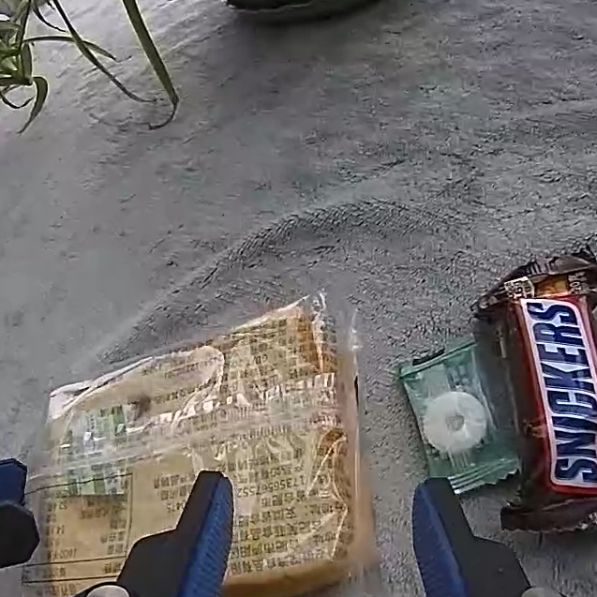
> In the robot's view, is the green-wrapped mint narrower than 1 cm? True or false?
False.
> Identify the direction, left or right, in which the green-wrapped mint must move to be horizontally centred in the picture.
Left.
